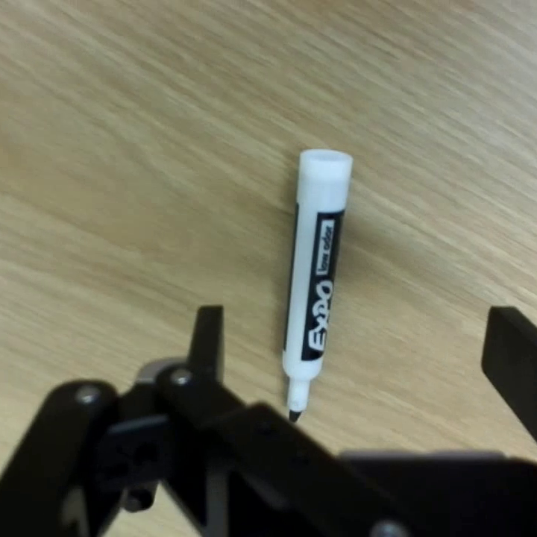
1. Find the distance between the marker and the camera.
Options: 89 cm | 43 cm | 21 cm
21 cm
